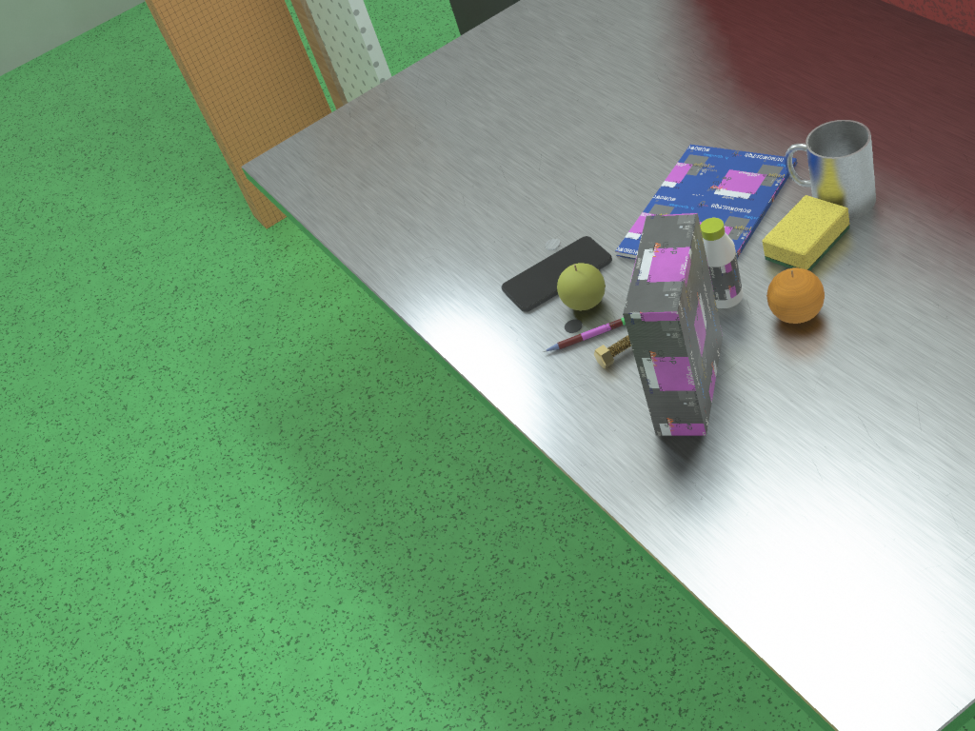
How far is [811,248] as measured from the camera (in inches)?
67.20

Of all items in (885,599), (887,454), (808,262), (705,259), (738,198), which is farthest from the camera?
(738,198)

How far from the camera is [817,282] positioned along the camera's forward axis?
5.351 ft

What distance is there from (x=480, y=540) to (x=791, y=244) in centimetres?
100.2

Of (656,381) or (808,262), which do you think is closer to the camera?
(656,381)

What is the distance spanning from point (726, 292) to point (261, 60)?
1815 millimetres

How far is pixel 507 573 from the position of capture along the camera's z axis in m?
2.411

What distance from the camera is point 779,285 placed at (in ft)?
5.362

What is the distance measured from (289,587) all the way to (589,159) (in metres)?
1.056

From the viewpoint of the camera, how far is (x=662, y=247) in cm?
151.5

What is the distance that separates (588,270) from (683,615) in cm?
77.0

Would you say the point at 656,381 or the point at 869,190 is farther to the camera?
the point at 869,190

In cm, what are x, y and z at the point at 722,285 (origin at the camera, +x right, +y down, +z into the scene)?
(30.6, -10.5, 169.1)

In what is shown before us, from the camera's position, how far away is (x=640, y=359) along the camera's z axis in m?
1.503

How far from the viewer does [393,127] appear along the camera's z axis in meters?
2.251

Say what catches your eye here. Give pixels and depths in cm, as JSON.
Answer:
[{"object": "bottle", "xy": [722, 264], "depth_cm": 166.6}, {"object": "phone", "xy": [549, 270], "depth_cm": 185.8}]

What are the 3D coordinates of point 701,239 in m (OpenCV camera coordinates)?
(0.257, -0.152, 1.561)

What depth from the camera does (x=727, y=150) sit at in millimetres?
1938
